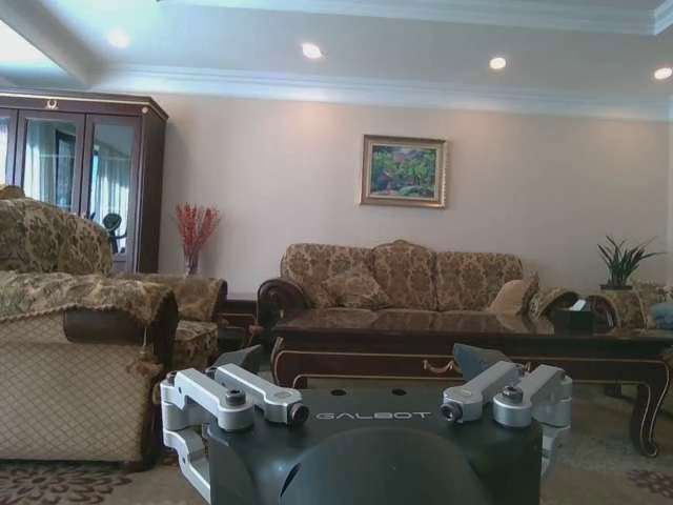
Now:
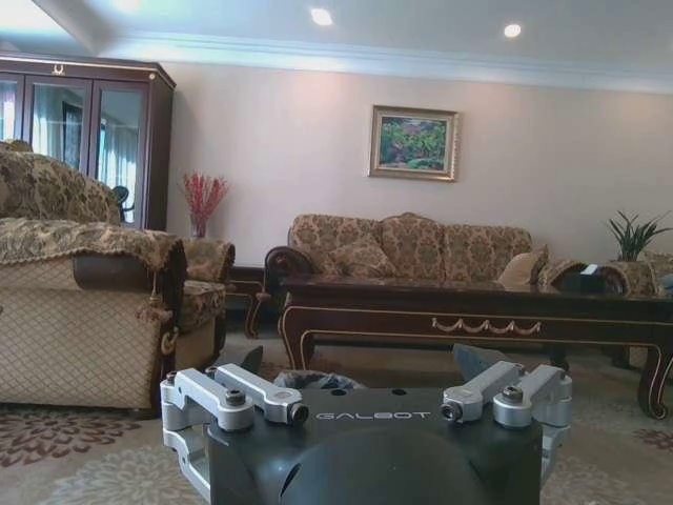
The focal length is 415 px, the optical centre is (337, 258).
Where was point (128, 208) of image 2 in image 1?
[121, 236]
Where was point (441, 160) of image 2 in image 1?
[431, 187]
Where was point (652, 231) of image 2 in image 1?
[640, 256]
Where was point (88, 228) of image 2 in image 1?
[79, 283]
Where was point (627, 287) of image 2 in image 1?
[616, 317]
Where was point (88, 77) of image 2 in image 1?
[81, 111]
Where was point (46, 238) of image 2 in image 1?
[36, 294]
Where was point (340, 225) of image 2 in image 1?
[332, 254]
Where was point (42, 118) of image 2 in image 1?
[35, 151]
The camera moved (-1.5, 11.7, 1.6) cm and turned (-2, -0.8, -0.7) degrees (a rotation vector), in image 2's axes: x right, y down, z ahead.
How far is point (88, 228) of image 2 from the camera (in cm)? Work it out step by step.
In image 1: (79, 283)
Lens distortion: small
With the camera's turn undone = (79, 283) rotated by (2, 0.8, 0.7) degrees = (87, 265)
Disparity in y = 265 - 228 = 37 px
Pixels from centre = 265 - 258 = 7 px
Depth = (focal length * move down - pixels from centre * move ahead) / disparity = (415 * 11.7 - 7 * 1.6) / 37 = (4855.5 - 11.2) / 37 = 4844.3 / 37 = 130.9 cm
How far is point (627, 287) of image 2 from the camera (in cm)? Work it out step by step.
In image 1: (616, 317)
Lens distortion: small
With the camera's turn undone = (616, 317) rotated by (2, 0.8, 0.7) degrees = (623, 306)
Disparity in y = 306 - 287 = 19 px
Pixels from centre = 306 - 258 = 48 px
Depth = (focal length * move down - pixels from centre * move ahead) / disparity = (415 * 11.7 - 48 * 1.6) / 19 = (4855.5 - 76.8) / 19 = 4778.7 / 19 = 251.5 cm
